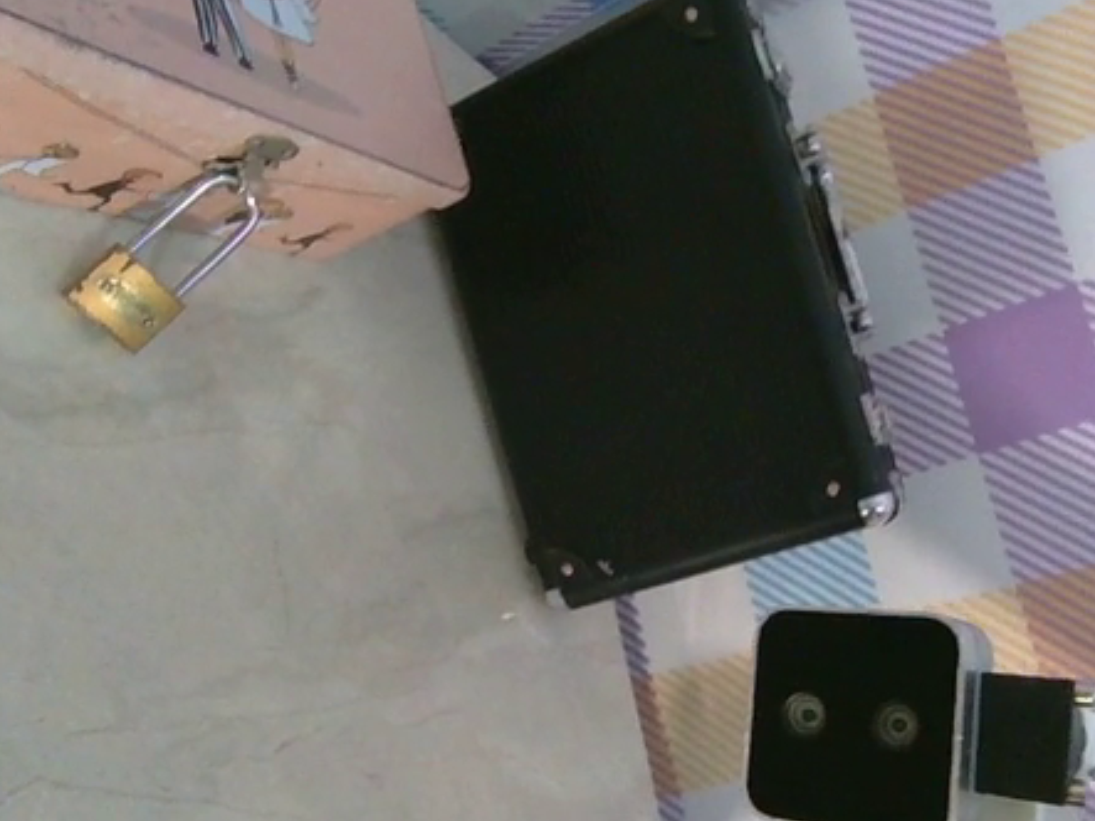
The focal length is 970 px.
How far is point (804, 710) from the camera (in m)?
0.186
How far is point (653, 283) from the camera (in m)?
0.516
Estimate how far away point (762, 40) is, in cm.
50.6
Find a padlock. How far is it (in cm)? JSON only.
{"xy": [122, 295], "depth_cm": 33.9}
